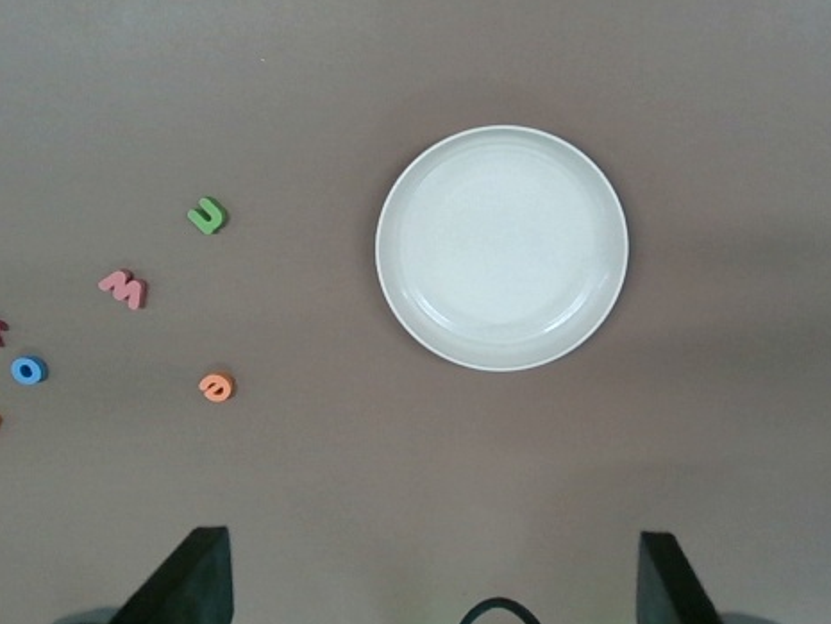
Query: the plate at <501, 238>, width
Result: 19.8cm
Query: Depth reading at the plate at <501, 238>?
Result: 56.0cm
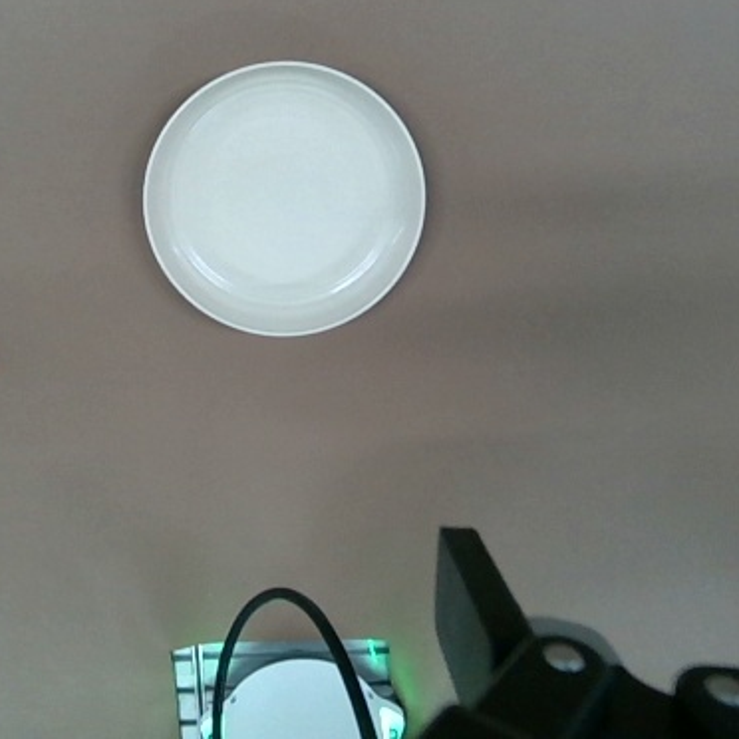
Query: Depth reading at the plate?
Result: 55.5cm
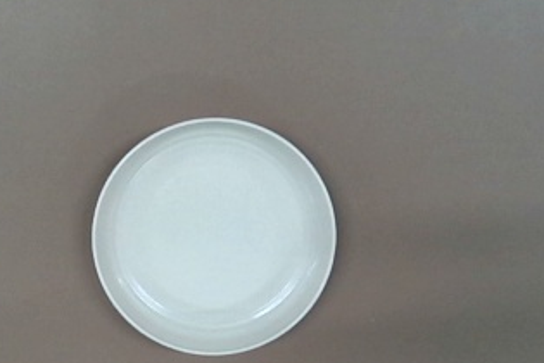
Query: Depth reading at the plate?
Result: 56.1cm
